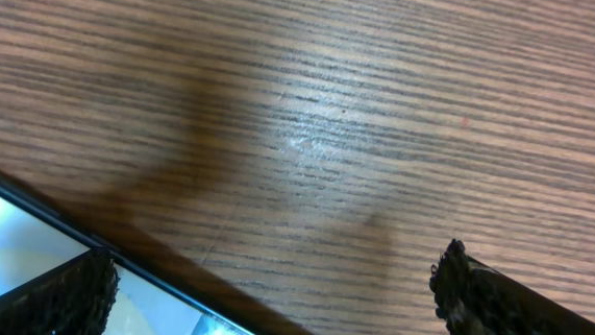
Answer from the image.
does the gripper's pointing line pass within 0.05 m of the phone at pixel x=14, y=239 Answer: no
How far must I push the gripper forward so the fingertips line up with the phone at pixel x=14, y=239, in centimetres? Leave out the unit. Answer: 1.0
